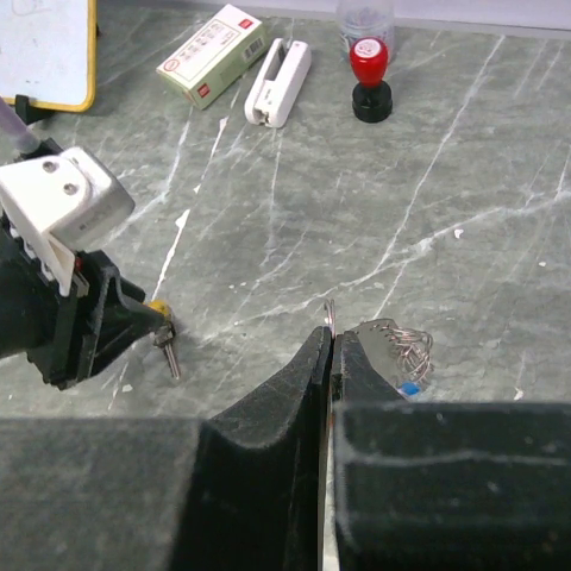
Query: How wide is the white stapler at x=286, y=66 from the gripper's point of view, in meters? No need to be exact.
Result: 0.04
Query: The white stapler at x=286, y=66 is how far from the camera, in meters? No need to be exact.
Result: 0.48
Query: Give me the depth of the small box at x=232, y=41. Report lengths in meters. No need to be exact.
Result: 0.49
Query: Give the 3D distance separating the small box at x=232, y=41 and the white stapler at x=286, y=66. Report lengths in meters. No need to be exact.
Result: 0.07
